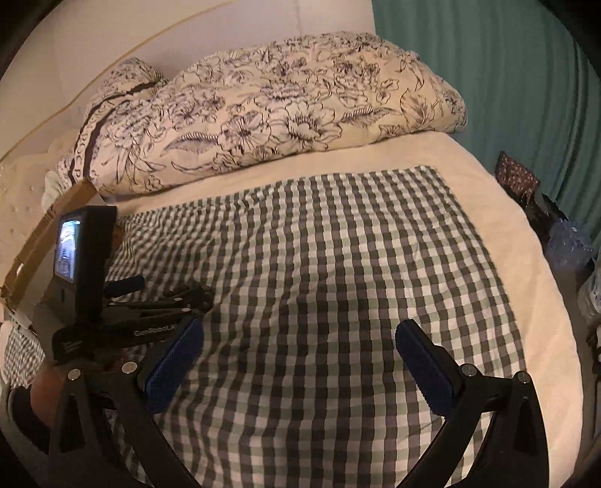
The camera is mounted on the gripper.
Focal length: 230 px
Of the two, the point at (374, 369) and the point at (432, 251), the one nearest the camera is the point at (374, 369).
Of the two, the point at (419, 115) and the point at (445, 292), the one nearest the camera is the point at (445, 292).
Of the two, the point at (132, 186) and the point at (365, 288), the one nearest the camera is the point at (365, 288).
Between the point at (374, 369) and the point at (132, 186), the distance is 0.580 m.
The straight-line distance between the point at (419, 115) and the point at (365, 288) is 0.414 m.
